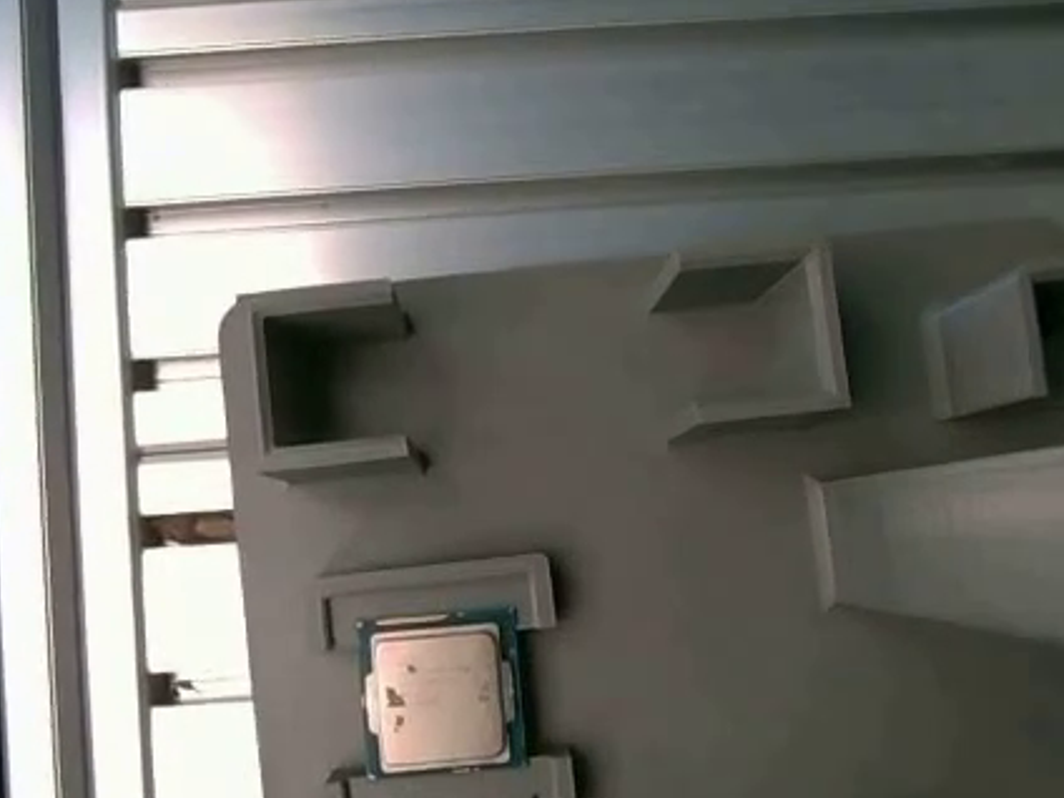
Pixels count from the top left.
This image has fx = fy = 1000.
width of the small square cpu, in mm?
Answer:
35
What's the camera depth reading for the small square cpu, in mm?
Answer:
229
